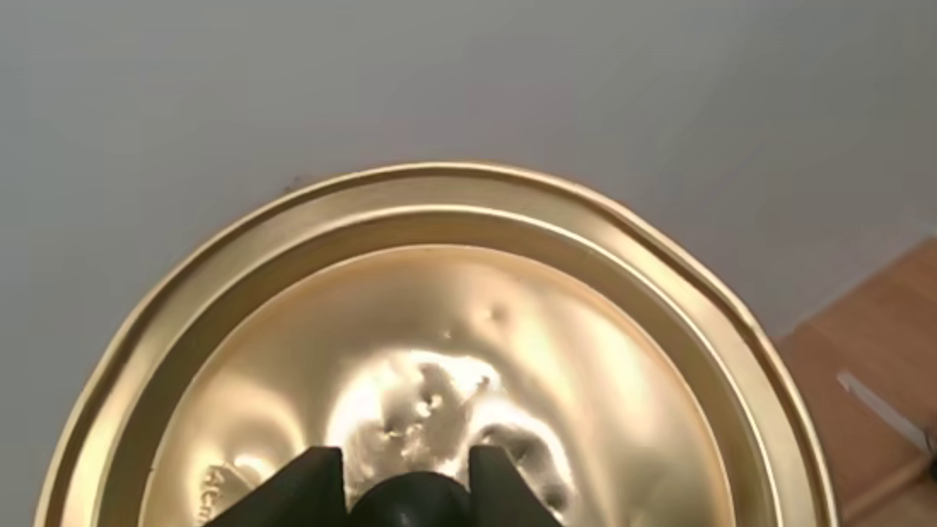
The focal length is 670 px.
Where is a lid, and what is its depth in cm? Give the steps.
Position in the image: (403, 316)
Opposite edges: (103, 360), (823, 465)
Size in pixels = √((823 − 103)² + (465 − 360)²) = 728 px
Physical size ≈ 15.4 cm
Depth = focal length × physical size ÷ size in pixels = 670 × 15.4 ÷ 728 = 14.2 cm
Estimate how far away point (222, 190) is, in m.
0.283
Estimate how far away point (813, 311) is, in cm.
54.3
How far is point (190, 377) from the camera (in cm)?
15.3
